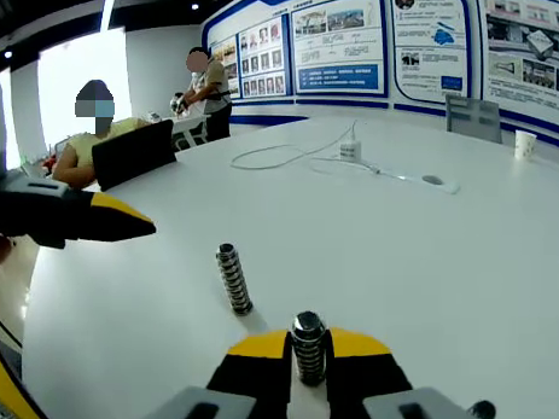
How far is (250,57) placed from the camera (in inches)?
125.80

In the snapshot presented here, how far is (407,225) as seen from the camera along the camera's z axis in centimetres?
26.1

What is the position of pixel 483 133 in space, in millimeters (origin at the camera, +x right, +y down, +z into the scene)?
(1349, -524, 1241)

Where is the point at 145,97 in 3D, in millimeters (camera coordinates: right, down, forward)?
(-2431, -1958, 3746)

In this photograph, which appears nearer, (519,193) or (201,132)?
(519,193)

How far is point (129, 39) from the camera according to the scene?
10.254 ft

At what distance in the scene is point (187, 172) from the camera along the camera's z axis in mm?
543

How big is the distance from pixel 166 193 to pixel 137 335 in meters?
0.314

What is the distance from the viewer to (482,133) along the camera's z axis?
4.087 feet

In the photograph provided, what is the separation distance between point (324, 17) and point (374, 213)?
2.715m

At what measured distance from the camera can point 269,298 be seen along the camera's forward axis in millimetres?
192

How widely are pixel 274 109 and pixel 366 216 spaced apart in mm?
3283

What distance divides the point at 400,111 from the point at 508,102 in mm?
1004

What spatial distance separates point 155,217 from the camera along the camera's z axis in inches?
13.72

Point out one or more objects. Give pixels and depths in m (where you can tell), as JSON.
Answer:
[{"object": "paper cup", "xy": [523, 145], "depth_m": 0.443}, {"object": "spring", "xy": [234, 278], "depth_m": 0.165}, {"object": "small metal stub", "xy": [481, 409]}]

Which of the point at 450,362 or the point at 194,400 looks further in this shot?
the point at 450,362

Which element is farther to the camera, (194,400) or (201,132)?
(201,132)

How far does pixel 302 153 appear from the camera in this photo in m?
0.566
